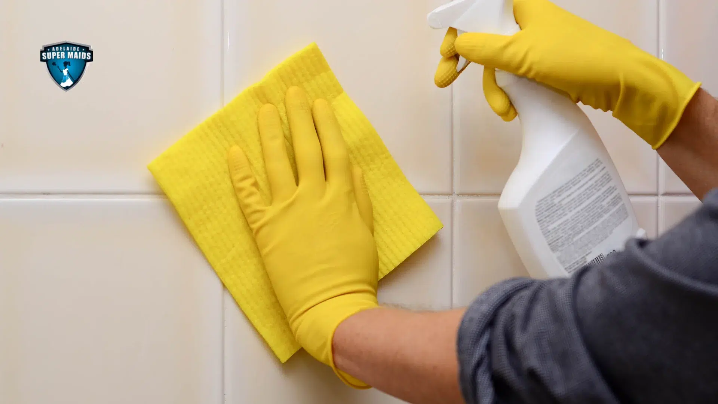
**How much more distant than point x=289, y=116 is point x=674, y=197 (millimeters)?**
106 millimetres

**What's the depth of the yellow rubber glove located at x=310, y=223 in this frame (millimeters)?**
547 millimetres

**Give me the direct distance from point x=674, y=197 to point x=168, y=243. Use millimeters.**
512 millimetres

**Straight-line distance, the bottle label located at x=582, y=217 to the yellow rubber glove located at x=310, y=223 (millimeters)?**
230 millimetres

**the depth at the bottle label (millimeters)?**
537 millimetres

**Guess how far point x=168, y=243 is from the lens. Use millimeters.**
558 millimetres

